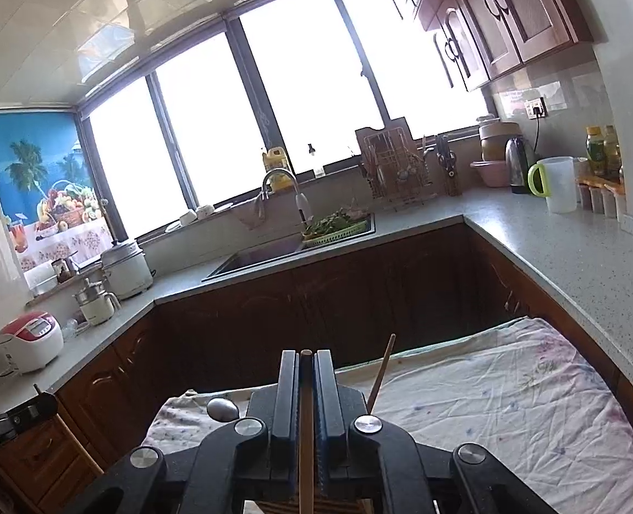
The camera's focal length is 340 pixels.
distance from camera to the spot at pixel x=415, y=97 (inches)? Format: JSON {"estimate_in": 68.2}
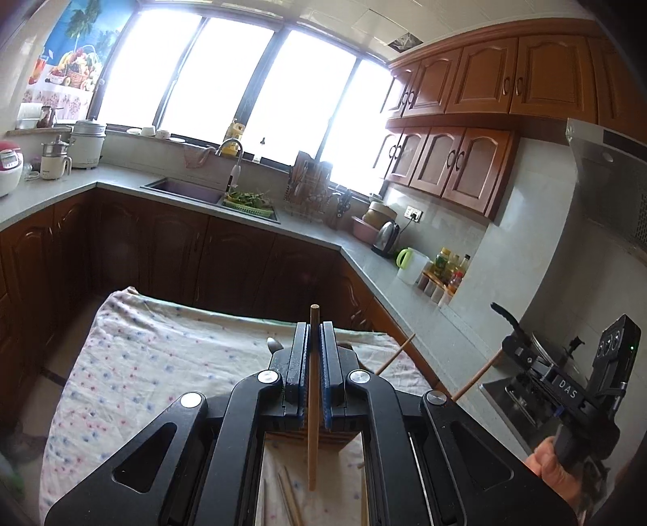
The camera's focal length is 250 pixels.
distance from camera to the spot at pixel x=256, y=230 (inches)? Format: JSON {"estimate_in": 48.2}
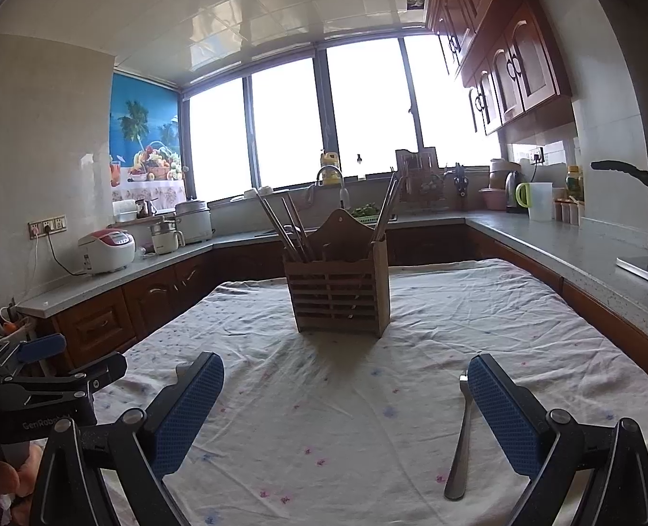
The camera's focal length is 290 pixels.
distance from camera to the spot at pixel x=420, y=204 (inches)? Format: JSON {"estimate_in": 67.5}
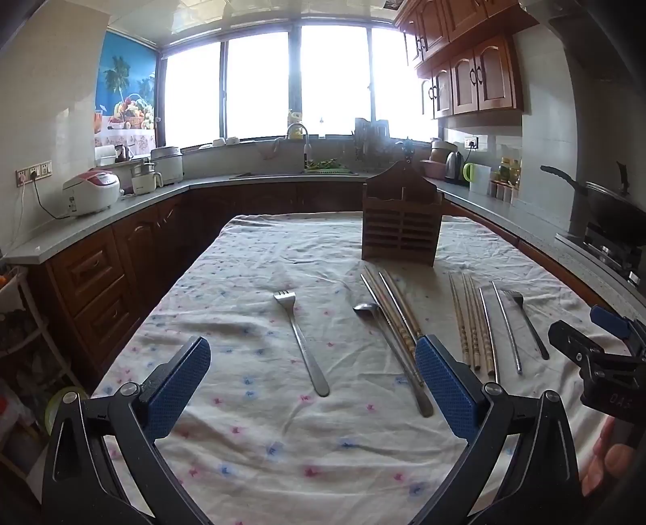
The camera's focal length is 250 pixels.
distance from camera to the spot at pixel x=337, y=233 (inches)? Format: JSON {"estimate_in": 22.9}
